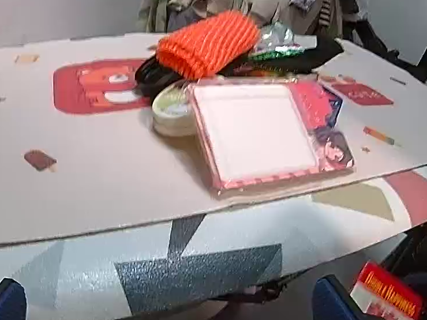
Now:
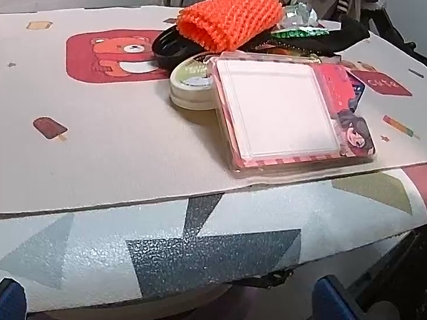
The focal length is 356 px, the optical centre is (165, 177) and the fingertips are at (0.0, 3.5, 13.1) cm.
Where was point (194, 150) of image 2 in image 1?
[177, 175]
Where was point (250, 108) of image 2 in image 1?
[228, 131]
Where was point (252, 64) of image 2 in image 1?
[229, 89]
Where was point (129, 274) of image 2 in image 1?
[118, 294]
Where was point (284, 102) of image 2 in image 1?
[261, 123]
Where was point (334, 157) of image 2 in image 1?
[313, 172]
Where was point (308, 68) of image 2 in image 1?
[284, 88]
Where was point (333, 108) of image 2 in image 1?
[310, 125]
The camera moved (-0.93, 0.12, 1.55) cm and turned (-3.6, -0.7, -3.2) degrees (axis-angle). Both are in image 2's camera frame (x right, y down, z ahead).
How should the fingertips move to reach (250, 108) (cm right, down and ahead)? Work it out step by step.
Same point in image 1: (228, 131)
Lens distortion: too large to triangulate
Depth ≈ 27.5 cm
Right of the camera ≈ 6.8 cm
Down from the camera ≈ -5.5 cm
From the fingertips = (right, down, depth) − fingertips = (6.8, -5.5, 27.5) − (0.0, 3.5, 13.1) = (6.8, -9.0, 14.4) cm
Is that point where the fingertips would close? no
